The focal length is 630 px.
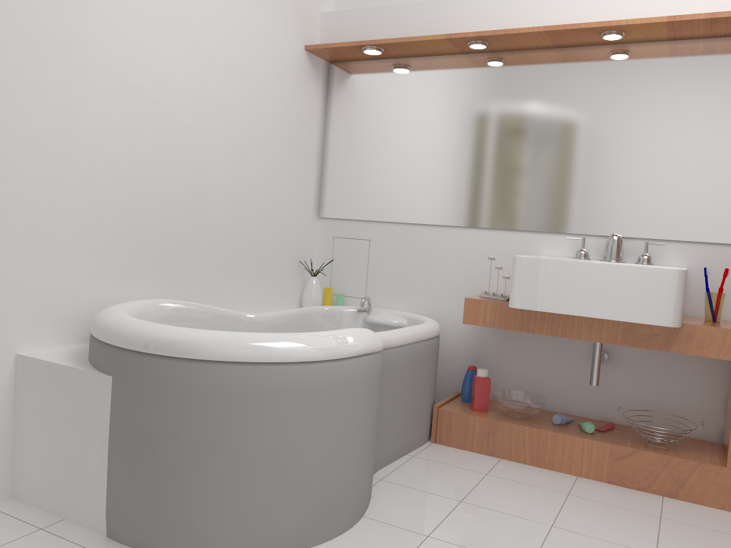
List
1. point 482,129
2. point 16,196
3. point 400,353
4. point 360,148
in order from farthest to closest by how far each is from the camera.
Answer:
1. point 360,148
2. point 482,129
3. point 400,353
4. point 16,196

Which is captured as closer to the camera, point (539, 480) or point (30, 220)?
point (30, 220)

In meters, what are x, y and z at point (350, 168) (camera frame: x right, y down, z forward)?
(-0.08, -0.60, 3.58)

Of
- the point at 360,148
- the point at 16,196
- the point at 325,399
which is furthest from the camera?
the point at 360,148

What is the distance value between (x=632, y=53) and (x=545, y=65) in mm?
394

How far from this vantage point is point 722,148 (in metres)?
2.74

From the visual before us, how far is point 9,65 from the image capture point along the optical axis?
1.98 m

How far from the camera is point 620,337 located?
2619 mm

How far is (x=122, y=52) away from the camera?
235 cm

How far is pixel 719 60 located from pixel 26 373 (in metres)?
2.99

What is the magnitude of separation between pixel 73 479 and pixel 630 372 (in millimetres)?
2355

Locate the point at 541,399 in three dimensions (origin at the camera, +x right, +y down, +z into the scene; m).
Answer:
(0.84, 0.60, 3.02)

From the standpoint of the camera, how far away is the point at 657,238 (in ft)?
9.40

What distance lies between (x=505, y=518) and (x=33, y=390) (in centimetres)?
166

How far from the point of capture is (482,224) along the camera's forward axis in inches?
127

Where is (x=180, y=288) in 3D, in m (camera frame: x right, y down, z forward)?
(-0.80, 0.06, 2.74)

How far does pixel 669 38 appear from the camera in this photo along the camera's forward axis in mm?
2790

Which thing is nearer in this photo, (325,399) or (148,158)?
(325,399)

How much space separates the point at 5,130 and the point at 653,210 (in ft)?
8.52

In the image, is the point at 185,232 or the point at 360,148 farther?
the point at 360,148

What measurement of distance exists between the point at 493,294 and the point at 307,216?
118 cm

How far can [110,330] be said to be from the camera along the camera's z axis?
190cm

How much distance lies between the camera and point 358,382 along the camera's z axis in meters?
2.03
